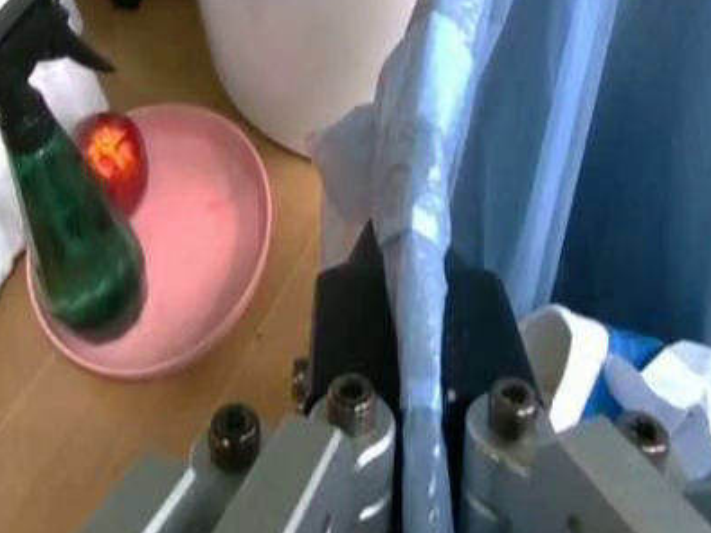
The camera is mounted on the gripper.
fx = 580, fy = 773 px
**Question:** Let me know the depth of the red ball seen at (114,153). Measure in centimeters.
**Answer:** 48.2 centimeters.

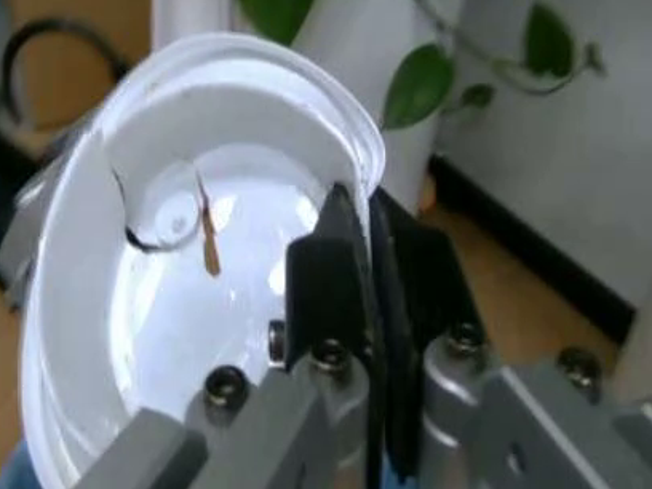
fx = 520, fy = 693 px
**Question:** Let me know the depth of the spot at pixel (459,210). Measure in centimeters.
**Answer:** 119.8 centimeters.

